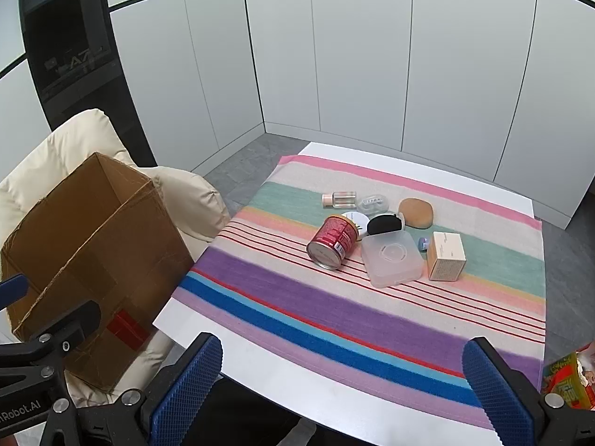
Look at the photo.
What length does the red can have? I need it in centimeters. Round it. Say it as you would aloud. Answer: eight centimetres
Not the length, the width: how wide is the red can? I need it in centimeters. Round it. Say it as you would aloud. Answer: five centimetres
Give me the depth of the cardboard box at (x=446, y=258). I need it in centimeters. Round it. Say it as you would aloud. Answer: thirty-seven centimetres
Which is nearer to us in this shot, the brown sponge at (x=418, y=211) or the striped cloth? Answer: the striped cloth
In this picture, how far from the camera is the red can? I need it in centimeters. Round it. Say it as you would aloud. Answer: forty centimetres
